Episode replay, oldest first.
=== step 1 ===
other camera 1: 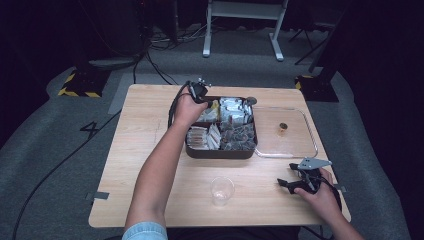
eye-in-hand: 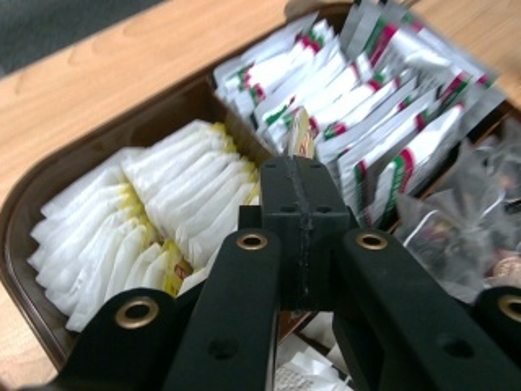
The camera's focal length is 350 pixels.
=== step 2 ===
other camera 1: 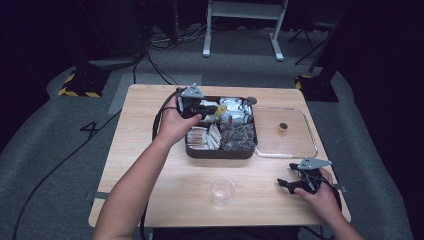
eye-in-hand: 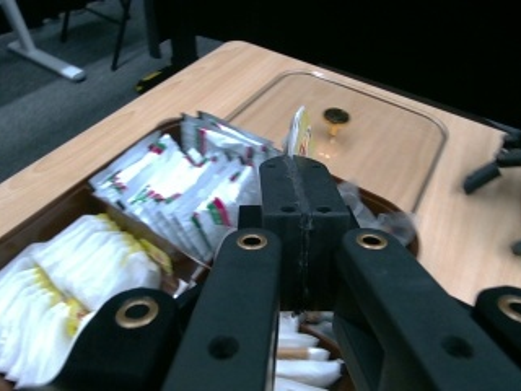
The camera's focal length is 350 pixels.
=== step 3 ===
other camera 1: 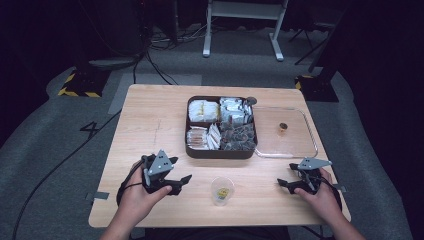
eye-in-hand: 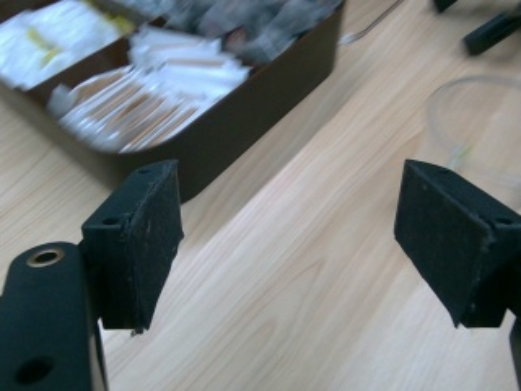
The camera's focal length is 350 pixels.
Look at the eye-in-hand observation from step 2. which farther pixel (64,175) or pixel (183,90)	Pixel (183,90)
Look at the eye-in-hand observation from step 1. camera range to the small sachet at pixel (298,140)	16.2 cm
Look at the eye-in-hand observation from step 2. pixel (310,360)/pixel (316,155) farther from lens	Pixel (316,155)
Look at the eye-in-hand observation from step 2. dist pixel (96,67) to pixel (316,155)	171.1 cm
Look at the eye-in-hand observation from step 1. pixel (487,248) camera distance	16.1 cm
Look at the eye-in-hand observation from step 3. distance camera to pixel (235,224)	24.2 cm
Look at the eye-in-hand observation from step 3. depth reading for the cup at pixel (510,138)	19.2 cm
